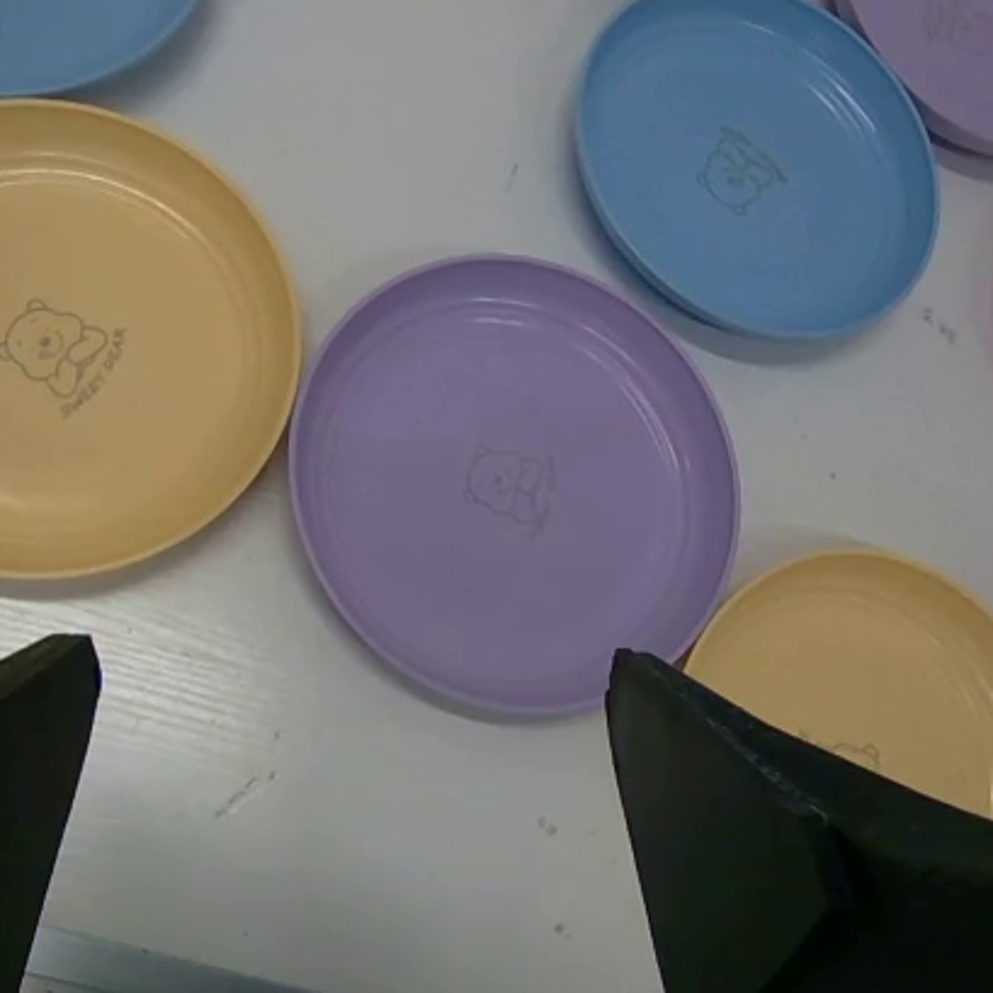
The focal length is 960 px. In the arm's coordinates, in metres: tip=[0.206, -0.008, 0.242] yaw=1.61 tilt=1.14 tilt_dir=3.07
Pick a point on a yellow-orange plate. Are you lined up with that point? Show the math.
Yellow-orange plate: at (32, 333)
Where the gripper would land, going straight down: (229, 745)
Offset right in the image ≈ -0.088 m
Offset up in the image ≈ 0.164 m
Image right, in the arm's axes = (cos(yaw), sin(yaw)) = (cos(1.61), sin(1.61)) = (-0.039, 0.999)
Image up, in the arm's axes = (-sin(yaw), cos(yaw)) = (-0.999, -0.039)
Move = offset right × image right + offset up × image up = -0.088 × (-0.039, 0.999) + 0.164 × (-0.999, -0.039) = (-0.160, -0.094) m
Goal = tip + move = (0.206, -0.008) + (-0.160, -0.094) = (0.046, -0.102) m
Length of the move = √((-0.160)² + (-0.094)²) = 0.186 m
Lined up (within 0.02 m)? 0.186 ≥ 0.02, so no
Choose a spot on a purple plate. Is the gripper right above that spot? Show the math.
Purple plate: at (511, 481)
Where the gripper would land, going straight down: (229, 745)
Offset right in the image ≈ 0.118 m
Offset up in the image ≈ 0.116 m
Image right, in the arm's axes = (cos(yaw), sin(yaw)) = (cos(1.61), sin(1.61)) = (-0.039, 0.999)
Image up, in the arm's axes = (-sin(yaw), cos(yaw)) = (-0.999, -0.039)
Move = offset right × image right + offset up × image up = 0.118 × (-0.039, 0.999) + 0.116 × (-0.999, -0.039) = (-0.120, 0.113) m
Goal = tip + move = (0.206, -0.008) + (-0.120, 0.113) = (0.086, 0.105) m
Length of the move = √((-0.120)² + 0.113²) = 0.165 m
Lined up (within 0.02 m)? 0.165 ≥ 0.02, so no
